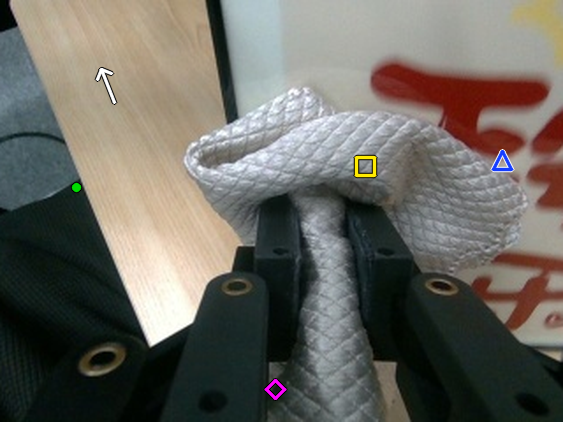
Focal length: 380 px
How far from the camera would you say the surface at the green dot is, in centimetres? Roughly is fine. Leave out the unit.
29
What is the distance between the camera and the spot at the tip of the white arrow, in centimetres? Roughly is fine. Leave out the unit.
28
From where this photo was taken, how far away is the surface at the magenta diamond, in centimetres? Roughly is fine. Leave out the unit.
7
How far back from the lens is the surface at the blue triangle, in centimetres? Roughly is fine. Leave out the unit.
9
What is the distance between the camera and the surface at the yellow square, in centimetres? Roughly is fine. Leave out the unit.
9
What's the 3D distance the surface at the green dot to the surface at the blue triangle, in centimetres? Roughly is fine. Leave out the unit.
29
